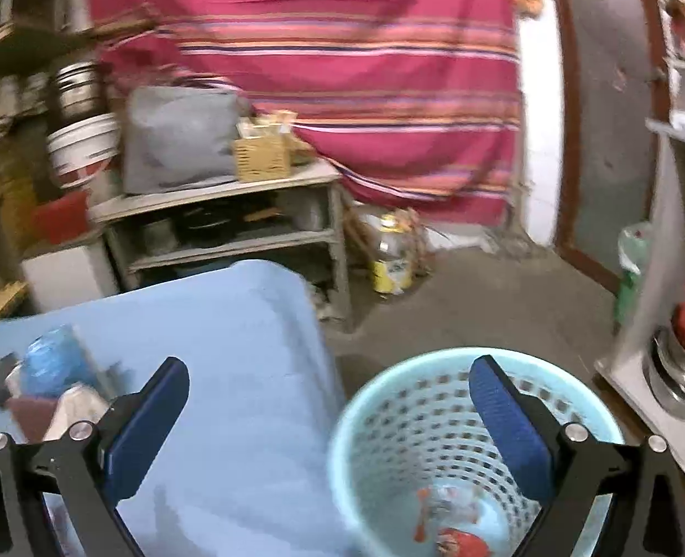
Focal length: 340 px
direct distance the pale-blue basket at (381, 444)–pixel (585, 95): 1613 millimeters
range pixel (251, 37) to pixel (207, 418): 1273 millimeters
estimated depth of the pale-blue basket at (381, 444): 319 millimeters
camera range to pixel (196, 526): 194 millimeters
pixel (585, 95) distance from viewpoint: 1068 millimeters
